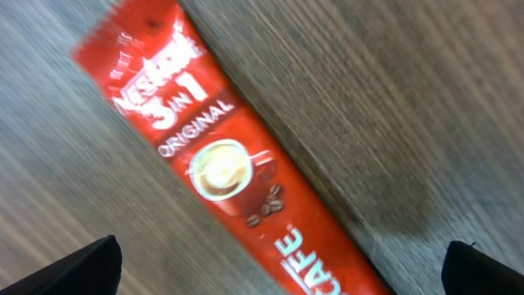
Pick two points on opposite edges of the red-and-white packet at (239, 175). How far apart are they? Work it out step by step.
True size ≈ 2.9 cm
Endpoints: (205, 203), (279, 145)
Apparent size = √((279 - 205)² + (203 - 145)²) = 94 px
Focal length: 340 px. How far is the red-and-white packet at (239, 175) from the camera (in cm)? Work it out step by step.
Distance from the camera = focal length · true size / apparent size = 340 · 2.9 / 94 = 10.5 cm
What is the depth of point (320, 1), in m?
0.094
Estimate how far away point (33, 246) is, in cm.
12.3
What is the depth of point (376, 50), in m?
0.096
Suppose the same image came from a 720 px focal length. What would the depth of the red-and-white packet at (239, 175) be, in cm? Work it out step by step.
Distance from the camera = focal length · true size / apparent size = 720 · 2.9 / 94 = 22.2 cm
